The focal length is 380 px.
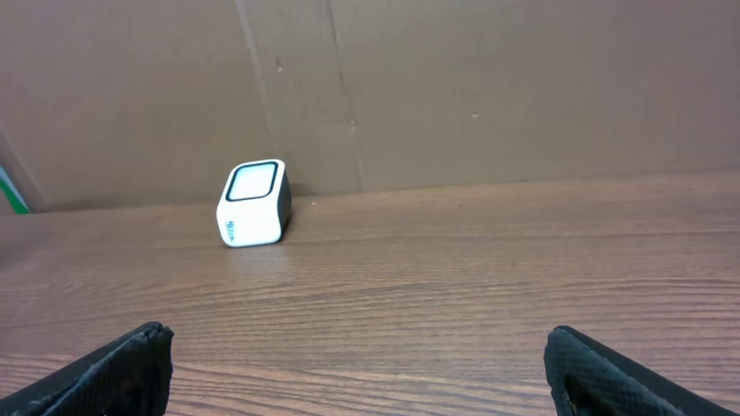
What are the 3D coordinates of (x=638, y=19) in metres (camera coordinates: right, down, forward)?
(0.346, -0.238, 0.472)

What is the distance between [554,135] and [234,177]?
0.488 meters

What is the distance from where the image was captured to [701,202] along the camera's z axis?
0.464 metres

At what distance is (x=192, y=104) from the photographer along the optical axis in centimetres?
65.7

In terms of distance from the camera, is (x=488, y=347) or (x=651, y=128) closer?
(x=488, y=347)

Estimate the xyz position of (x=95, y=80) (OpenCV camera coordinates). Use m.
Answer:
(-0.494, -0.230, 0.676)

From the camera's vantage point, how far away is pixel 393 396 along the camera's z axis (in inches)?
11.40

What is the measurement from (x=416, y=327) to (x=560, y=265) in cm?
17.4

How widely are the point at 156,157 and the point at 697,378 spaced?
0.824m

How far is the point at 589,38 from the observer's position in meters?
0.492

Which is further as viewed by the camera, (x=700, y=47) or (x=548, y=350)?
(x=700, y=47)

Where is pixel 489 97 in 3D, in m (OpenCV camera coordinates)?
(0.181, -0.161, 0.552)

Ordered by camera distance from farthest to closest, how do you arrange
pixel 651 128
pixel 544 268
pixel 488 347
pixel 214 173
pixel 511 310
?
pixel 214 173 > pixel 651 128 > pixel 544 268 > pixel 511 310 > pixel 488 347

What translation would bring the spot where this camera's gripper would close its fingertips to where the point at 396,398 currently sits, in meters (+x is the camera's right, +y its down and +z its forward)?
(0.023, 0.113, 0.194)

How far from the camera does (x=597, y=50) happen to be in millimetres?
497

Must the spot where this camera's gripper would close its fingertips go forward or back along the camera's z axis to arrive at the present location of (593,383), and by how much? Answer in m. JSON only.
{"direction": "back", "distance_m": 0.019}

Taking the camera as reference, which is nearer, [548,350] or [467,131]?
[548,350]

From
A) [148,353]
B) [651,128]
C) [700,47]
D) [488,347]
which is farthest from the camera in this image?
[651,128]

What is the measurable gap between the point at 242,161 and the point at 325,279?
350 mm

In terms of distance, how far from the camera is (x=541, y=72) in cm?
52.2

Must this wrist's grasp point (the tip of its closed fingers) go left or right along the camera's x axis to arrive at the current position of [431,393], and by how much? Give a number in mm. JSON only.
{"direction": "right", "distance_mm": 50}

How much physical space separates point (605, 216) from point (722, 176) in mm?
204

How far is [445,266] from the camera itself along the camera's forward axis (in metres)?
0.430

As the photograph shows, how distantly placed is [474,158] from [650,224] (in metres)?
0.248

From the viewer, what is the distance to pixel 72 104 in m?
0.713

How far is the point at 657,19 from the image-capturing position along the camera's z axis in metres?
0.468

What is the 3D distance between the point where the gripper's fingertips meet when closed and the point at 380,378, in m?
0.237
